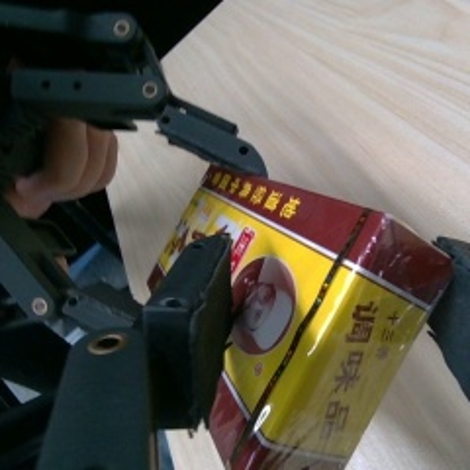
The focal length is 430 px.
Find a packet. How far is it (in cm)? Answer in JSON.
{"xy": [339, 279], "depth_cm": 7.2}
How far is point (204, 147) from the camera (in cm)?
13.9
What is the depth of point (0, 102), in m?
0.141
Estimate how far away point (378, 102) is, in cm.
23.7
